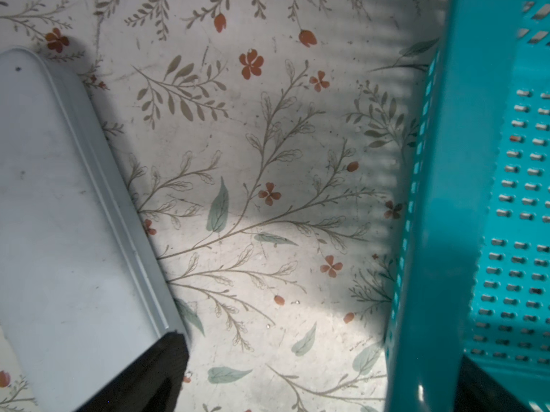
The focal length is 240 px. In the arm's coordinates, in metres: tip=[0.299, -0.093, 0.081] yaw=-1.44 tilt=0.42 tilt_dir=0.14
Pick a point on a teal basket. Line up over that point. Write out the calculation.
Teal basket: pixel (520, 280)
Where the gripper would land: (296, 277)
Error right in the image ≈ 0.142 m
Error up in the image ≈ 0.003 m
Image right, in the arm's axes = (cos(yaw), sin(yaw)) = (cos(-1.44), sin(-1.44)) = (0.130, -0.991)
Image up, in the arm's axes = (-sin(yaw), cos(yaw)) = (0.991, 0.130)
Move = error right × image right + error up × image up = 0.142 × (0.130, -0.991) + 0.003 × (0.991, 0.130) = (0.021, -0.140) m
Goal = tip + move = (0.299, -0.093) + (0.021, -0.140) = (0.320, -0.233) m
Length of the move = √(0.021² + (-0.140)²) = 0.142 m
Lined up before the move (within 0.02 m)? 0.142 ≥ 0.02, so no
